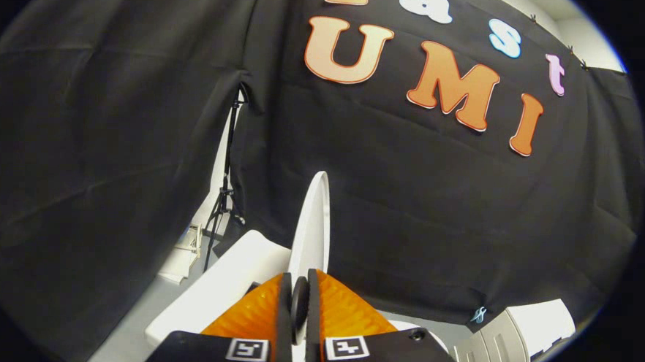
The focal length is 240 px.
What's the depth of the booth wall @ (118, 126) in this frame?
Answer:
Depth: 55 cm.
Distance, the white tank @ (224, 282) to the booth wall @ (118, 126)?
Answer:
Estimated: 69 cm.
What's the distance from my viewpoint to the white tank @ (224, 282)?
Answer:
39 cm or so.
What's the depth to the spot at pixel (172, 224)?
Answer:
Approximately 116 cm.
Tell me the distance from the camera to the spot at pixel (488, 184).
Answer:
About 95 cm.
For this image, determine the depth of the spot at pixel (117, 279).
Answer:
Somewhere near 73 cm.
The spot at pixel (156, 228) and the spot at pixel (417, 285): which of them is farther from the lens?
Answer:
That would be the spot at pixel (417, 285).
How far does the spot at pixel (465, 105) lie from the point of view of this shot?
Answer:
87 cm or so.
